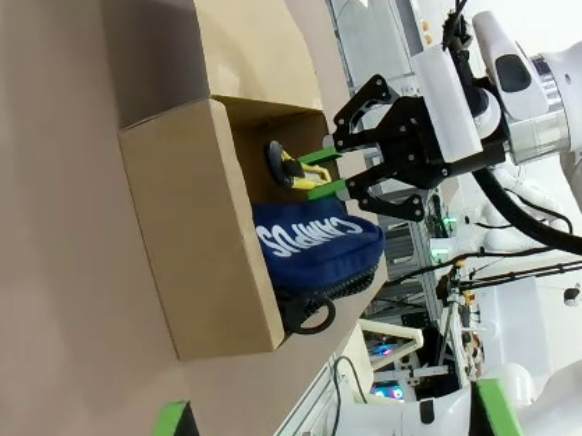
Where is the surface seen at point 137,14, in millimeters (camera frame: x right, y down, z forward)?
(-135, -178, 402)

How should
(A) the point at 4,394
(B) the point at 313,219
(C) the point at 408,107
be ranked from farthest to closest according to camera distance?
1. (B) the point at 313,219
2. (C) the point at 408,107
3. (A) the point at 4,394

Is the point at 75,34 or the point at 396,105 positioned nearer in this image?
the point at 75,34

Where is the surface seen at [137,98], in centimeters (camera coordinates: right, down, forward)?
(-12.4, -9.7, 38.8)

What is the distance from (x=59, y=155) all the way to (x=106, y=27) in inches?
4.90

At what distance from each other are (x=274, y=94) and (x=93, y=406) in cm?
28.9

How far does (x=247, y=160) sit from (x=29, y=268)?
1.003 feet

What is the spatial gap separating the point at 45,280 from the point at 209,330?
0.131 meters

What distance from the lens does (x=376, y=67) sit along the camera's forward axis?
3.574 metres

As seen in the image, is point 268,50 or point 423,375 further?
point 423,375

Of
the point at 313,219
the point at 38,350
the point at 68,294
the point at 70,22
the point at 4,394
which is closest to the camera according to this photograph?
the point at 4,394

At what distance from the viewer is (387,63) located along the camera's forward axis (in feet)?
11.613

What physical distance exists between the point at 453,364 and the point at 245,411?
2195mm

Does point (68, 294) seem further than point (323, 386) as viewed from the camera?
No

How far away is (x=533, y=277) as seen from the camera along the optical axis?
2525mm

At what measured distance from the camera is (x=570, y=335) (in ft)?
11.412

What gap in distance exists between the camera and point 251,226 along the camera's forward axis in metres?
0.345

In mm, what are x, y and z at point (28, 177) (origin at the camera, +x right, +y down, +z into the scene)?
(-159, -27, 277)

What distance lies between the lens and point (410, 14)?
10.382 feet

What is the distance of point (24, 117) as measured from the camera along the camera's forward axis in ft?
0.915

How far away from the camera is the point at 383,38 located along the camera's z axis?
351.7 centimetres

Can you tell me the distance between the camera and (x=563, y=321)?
11.432ft

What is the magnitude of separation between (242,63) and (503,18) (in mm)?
3950
